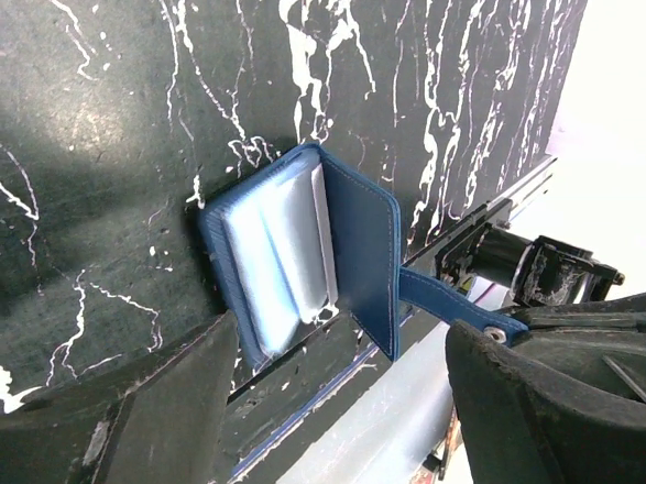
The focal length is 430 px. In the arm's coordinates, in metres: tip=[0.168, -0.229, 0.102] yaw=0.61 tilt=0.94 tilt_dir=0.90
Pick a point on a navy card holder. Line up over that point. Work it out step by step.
Navy card holder: pixel (302, 237)
Where the gripper would land: (182, 237)
Error right in the image ≈ 0.054 m
Error up in the image ≈ -0.018 m
Image right, in the arm's axes = (cos(yaw), sin(yaw)) = (cos(0.61), sin(0.61)) = (0.820, 0.573)
Image up, in the arm's axes = (-sin(yaw), cos(yaw)) = (-0.573, 0.820)
Move = error right × image right + error up × image up = 0.054 × (0.820, 0.573) + (-0.018) × (-0.573, 0.820) = (0.055, 0.016) m
Target = tip + move = (0.168, -0.229) + (0.055, 0.016) = (0.223, -0.213) m
Length of the move = √(0.055² + 0.016²) = 0.057 m
Already lined up (within 0.02 m)? 0.057 ≥ 0.02, so no
